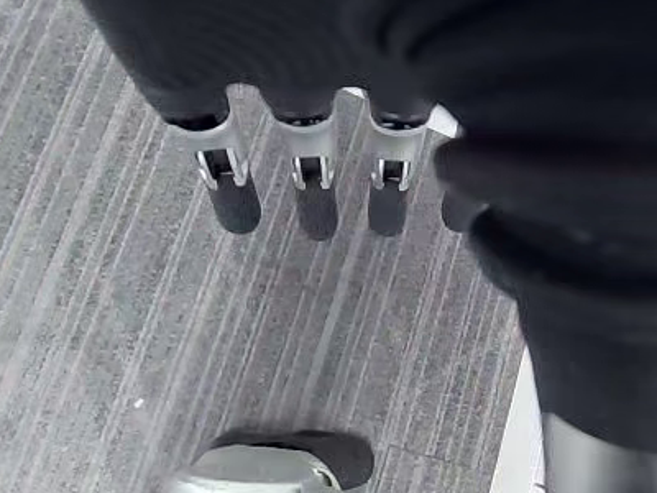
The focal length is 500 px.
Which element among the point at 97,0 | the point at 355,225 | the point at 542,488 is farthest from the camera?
the point at 355,225

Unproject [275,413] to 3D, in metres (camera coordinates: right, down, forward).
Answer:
(-0.058, 0.187, 0.566)

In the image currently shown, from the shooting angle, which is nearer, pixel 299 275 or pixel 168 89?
pixel 168 89

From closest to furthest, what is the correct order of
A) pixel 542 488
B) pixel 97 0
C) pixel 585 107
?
1. pixel 585 107
2. pixel 97 0
3. pixel 542 488

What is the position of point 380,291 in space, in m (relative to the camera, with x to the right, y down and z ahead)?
(0.062, 0.054, 0.586)

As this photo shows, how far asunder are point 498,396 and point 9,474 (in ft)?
1.725

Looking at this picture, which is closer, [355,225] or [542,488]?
[542,488]

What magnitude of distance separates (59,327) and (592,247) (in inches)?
23.37

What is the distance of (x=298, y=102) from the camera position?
0.478ft

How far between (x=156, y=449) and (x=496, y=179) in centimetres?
58.2

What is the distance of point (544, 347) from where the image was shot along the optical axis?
0.212 ft

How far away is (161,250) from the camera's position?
0.585 meters

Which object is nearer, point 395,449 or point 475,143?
point 475,143

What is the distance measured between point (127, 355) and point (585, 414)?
57.0cm

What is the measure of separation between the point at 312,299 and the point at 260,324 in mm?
64

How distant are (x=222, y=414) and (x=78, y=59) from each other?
0.412m

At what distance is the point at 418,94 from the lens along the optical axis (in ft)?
0.207

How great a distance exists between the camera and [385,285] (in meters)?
0.587

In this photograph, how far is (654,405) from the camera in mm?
57

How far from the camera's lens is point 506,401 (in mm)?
578

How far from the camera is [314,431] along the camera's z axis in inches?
22.22

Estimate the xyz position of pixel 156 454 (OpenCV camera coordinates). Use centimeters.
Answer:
(-17.8, 22.1, 55.6)

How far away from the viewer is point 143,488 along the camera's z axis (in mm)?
540
